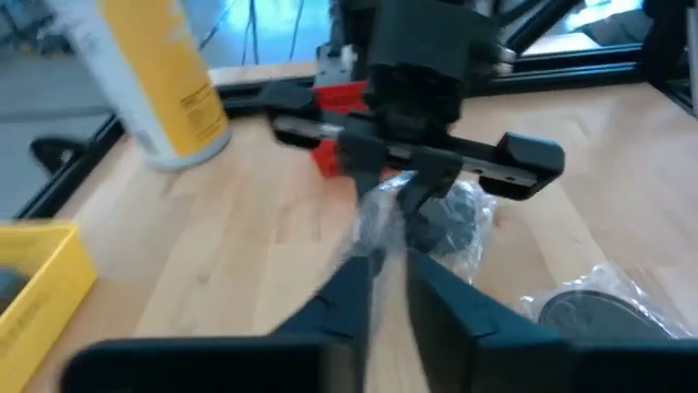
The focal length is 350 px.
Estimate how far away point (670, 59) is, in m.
0.427
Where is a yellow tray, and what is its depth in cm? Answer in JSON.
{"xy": [41, 250], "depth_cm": 30.0}
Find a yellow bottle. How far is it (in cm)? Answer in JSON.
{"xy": [129, 34], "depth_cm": 32.1}
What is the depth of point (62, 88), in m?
2.782
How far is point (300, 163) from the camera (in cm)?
40.9
